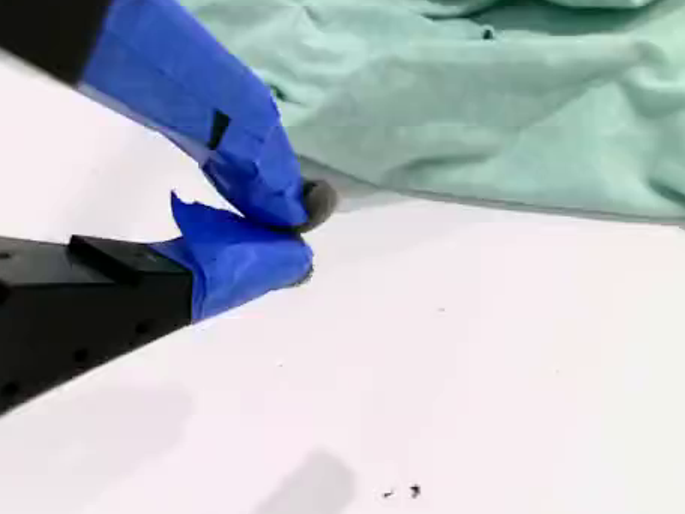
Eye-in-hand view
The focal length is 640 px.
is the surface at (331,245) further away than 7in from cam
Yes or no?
yes

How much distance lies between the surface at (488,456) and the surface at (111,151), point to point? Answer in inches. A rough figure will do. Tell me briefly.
approx 8in

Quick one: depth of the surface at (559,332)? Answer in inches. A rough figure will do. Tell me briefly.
Its depth is about 7in.

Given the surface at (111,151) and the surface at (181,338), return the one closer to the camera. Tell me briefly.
The surface at (181,338), by the look of it.

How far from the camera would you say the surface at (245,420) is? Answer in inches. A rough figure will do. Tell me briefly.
I'd estimate 8in.

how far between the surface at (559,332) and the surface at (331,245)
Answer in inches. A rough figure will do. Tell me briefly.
Close to 3in.

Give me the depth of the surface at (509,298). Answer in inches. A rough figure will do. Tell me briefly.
The depth is 8in.

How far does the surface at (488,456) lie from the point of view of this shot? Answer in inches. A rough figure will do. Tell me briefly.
Its depth is about 7in.

